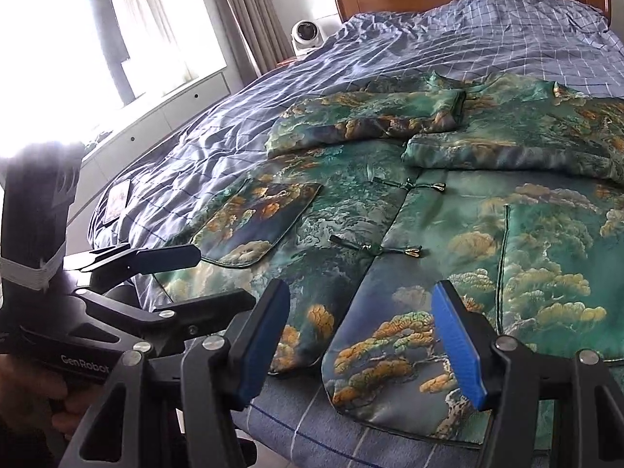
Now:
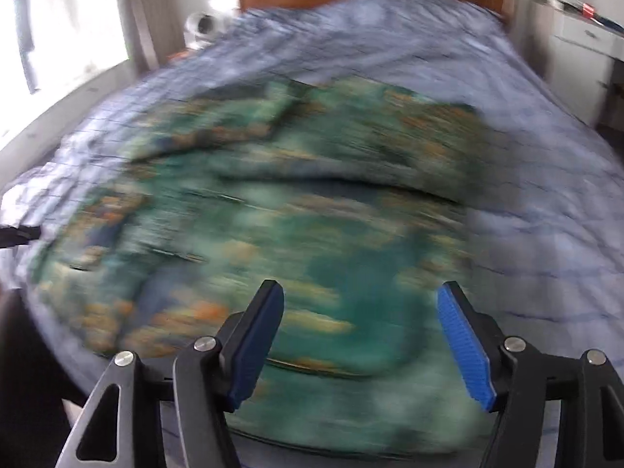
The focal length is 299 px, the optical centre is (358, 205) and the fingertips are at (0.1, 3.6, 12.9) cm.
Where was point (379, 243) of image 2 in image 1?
[611, 230]
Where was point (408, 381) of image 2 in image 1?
out of view
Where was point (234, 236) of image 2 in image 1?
[455, 226]
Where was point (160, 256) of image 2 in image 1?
[358, 250]
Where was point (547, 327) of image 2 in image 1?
out of view
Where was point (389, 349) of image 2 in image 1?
out of view
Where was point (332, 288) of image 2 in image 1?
[581, 276]
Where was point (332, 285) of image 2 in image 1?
[580, 274]
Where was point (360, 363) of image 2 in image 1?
out of view
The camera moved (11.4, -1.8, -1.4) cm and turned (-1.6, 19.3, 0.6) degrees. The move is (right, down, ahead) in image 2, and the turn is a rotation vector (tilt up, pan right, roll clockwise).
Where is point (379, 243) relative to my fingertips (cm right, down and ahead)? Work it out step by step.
Same point in image 1: (611, 230)
Lens distortion: too large to triangulate
Depth ≈ 24.5 cm
Right of the camera = (x - centre x) · depth / focal length = (379 - 358) · 24.5 / 299 = 1.7 cm
Down from the camera = (y - centre y) · depth / focal length = (243 - 205) · 24.5 / 299 = 3.1 cm
Offset = (right, down, depth) - fingertips = (1.7, 3.1, 24.5) - (0.1, 3.6, 12.9) = (1.6, -0.5, 11.6) cm
Between the fingers? no
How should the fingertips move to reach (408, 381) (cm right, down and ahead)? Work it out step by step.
Same point in image 1: out of view, so can't triangulate
Depth ≈ 15.7 cm
Right of the camera ≈ 3.1 cm
Down from the camera ≈ 10.6 cm
Offset = (right, down, depth) - fingertips = (3.1, 10.6, 15.7) - (0.1, 3.6, 12.9) = (3.0, 7.0, 2.8) cm
Between the fingers? no
